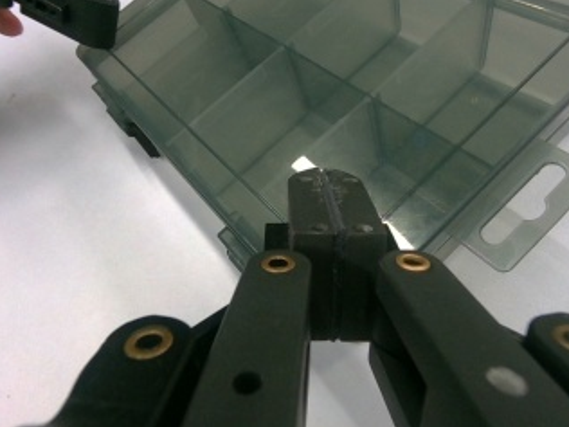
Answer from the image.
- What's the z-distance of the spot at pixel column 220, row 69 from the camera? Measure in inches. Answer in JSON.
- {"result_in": 8}
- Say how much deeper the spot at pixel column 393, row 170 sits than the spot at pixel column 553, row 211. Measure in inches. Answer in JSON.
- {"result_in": 2}
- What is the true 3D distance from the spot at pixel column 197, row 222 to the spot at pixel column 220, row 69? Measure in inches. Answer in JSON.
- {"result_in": 3}
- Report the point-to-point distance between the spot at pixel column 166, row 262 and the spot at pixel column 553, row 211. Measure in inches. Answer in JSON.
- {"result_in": 6}
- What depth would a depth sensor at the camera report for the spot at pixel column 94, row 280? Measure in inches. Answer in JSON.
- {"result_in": 7}
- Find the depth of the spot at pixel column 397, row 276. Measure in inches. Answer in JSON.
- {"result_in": 3}
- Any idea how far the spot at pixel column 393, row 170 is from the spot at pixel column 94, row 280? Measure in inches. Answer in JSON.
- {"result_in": 6}
